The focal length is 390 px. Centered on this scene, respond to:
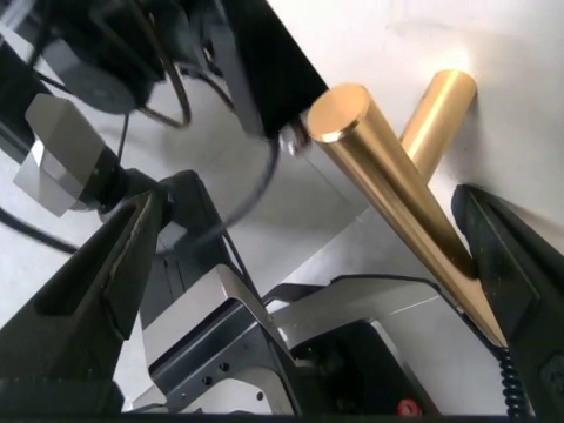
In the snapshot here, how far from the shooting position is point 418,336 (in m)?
0.573

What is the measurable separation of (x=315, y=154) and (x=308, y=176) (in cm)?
5.1

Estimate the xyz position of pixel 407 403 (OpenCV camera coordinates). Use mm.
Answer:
(179, 275, 550)

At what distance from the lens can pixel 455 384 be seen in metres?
0.548

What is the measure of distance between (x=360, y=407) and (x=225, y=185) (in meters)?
0.447

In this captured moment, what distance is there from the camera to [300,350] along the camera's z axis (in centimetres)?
61.7

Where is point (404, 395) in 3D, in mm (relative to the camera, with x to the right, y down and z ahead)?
(178, 268, 560)

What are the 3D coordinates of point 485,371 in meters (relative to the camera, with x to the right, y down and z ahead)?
(0.285, 0.225, 0.538)

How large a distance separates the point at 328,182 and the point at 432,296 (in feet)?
1.094

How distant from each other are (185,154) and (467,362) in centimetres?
55.1

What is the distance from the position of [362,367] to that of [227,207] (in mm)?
395

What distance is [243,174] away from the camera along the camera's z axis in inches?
29.28

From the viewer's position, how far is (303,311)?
0.649 meters

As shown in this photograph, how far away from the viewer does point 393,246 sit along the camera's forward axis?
0.832 m

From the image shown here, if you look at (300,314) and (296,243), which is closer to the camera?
(300,314)

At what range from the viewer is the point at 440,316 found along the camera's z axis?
568mm

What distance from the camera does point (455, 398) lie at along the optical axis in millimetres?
544

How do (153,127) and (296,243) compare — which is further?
(296,243)

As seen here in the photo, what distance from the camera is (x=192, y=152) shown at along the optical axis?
2.219ft

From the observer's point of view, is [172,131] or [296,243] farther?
[296,243]

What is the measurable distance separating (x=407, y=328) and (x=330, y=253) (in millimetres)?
377
